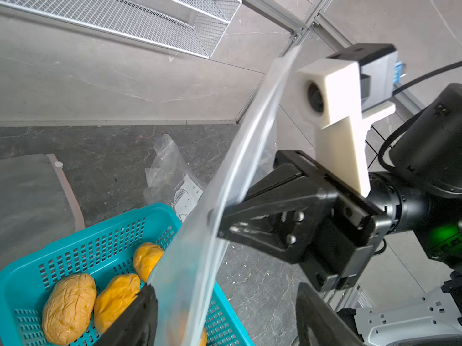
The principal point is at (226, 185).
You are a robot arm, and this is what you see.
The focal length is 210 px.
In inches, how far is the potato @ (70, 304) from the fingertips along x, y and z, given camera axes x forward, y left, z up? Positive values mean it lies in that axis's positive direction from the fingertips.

(8.7, 9.3, -5.0)

